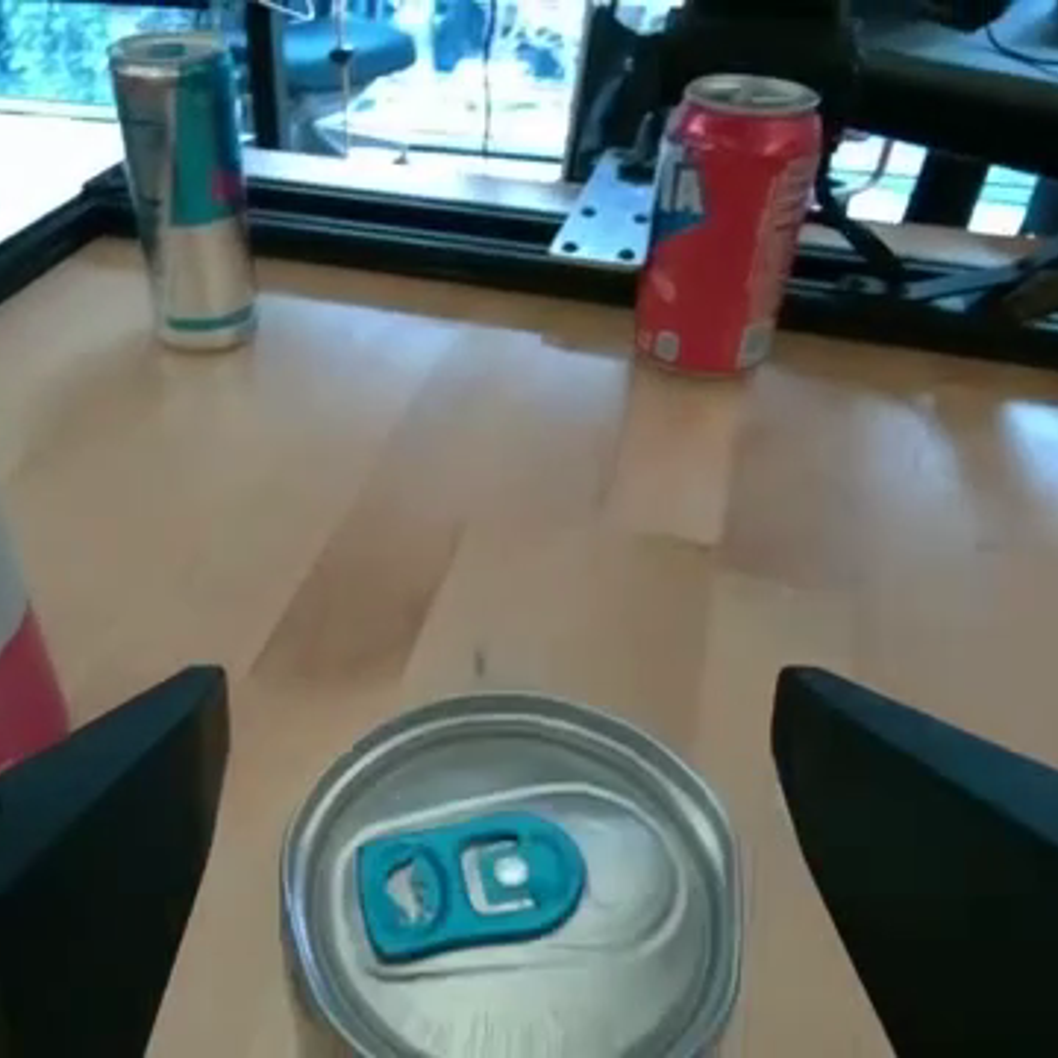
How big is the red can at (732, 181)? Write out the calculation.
Real size ≈ 12.7 cm
Edge pixels: (682, 371), (761, 76)
Size in the image = √((761 - 682)² + (371 - 76)²) = 305 px
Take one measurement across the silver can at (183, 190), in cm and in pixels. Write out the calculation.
Real size ≈ 4.8 cm
Edge pixels: (134, 197), (242, 182)
Size in the image = √((242 - 134)² + (197 - 182)²) = 109 px
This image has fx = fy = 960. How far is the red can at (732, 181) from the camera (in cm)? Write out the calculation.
Depth = focal length · real size / size in the image = 960 · 12.7 / 305 = 40.0 cm
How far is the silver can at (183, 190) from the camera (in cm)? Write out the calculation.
Depth = focal length · real size / size in the image = 960 · 4.8 / 109 = 42.3 cm
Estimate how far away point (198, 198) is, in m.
0.423
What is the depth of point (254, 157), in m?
0.651
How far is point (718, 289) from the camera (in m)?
0.415
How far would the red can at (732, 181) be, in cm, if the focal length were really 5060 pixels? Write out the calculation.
Depth = focal length · real size / size in the image = 5060 · 12.7 / 305 = 210.7 cm
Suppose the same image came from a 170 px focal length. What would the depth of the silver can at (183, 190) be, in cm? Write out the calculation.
Depth = focal length · real size / size in the image = 170 · 4.8 / 109 = 7.5 cm
